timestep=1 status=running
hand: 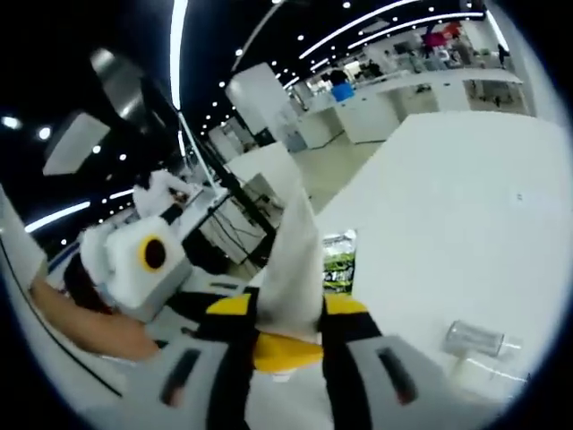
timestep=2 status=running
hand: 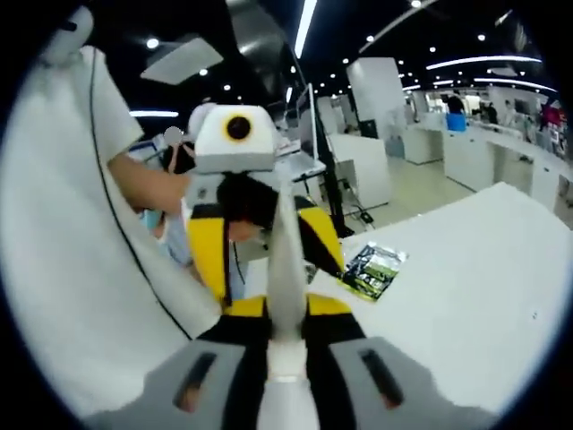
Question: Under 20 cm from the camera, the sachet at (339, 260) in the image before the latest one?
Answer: nope

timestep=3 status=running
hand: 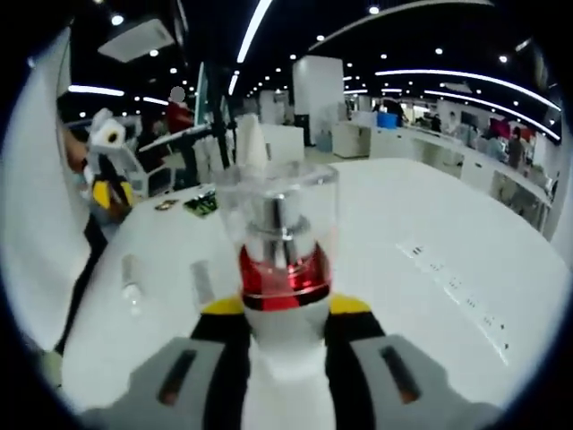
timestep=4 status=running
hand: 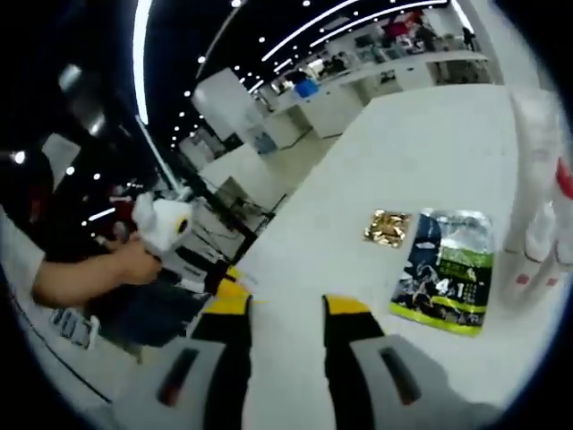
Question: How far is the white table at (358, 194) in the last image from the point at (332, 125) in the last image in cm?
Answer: The white table at (358, 194) in the last image and the point at (332, 125) in the last image are 259 cm apart.

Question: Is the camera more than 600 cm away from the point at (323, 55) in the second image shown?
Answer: nope

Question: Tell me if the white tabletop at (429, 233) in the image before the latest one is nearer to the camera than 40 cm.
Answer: yep

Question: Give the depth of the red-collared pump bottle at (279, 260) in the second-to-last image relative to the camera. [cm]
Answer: Seen from the camera, the red-collared pump bottle at (279, 260) in the second-to-last image lies at a depth of 6 cm.

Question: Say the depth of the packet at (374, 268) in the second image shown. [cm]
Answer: Measured from the camera, the packet at (374, 268) in the second image shown is 37 cm away.

